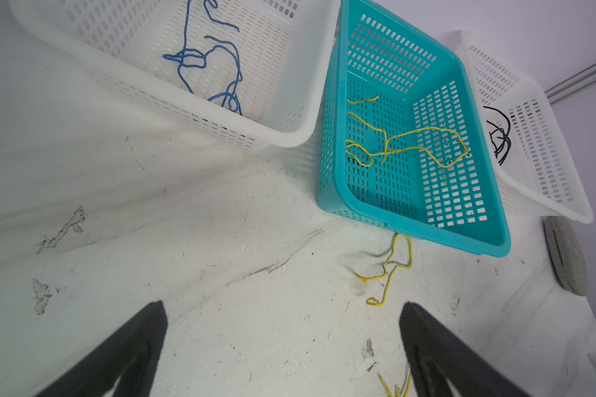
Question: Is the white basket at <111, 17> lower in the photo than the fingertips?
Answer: No.

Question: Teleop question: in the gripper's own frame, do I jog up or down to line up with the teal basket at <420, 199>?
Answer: Down.

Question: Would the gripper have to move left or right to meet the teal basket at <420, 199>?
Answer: Right.

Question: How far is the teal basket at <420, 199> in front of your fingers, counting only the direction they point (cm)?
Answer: 29.0cm.

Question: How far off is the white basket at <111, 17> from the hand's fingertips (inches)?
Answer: 13.4in.

